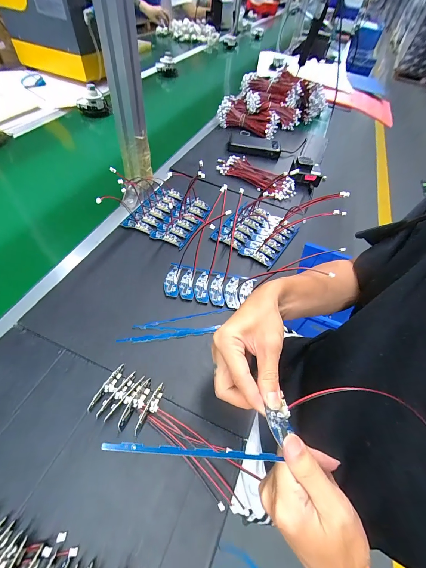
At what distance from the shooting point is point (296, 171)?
0.650 meters

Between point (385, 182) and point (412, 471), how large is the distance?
102.03 inches

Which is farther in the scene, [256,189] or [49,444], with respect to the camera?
[256,189]

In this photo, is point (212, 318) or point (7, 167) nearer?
point (212, 318)

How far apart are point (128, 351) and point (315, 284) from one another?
0.913 ft

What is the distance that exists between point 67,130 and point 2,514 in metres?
1.130

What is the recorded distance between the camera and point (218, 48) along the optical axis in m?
1.577

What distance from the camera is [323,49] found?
1.552 metres

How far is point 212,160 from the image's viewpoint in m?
0.688

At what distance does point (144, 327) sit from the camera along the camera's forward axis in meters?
0.384

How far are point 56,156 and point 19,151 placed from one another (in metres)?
0.166

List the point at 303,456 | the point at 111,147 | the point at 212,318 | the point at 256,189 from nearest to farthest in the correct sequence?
the point at 303,456
the point at 212,318
the point at 256,189
the point at 111,147

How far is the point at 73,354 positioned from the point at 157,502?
207 millimetres

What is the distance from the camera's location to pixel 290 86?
2.897 ft

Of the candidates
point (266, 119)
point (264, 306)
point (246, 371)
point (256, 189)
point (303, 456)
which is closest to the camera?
point (303, 456)

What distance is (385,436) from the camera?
0.274 metres

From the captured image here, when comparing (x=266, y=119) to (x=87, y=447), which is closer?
(x=87, y=447)

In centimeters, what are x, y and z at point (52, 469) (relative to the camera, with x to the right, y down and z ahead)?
(-17.8, 20.5, 27.8)

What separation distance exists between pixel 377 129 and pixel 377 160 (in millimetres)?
237

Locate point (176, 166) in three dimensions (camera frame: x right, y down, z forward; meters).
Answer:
(-0.097, -0.313, 0.671)

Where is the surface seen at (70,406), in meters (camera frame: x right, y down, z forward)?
(-0.180, 0.154, 0.316)

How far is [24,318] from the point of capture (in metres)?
0.378

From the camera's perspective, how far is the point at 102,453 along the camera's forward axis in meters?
0.288
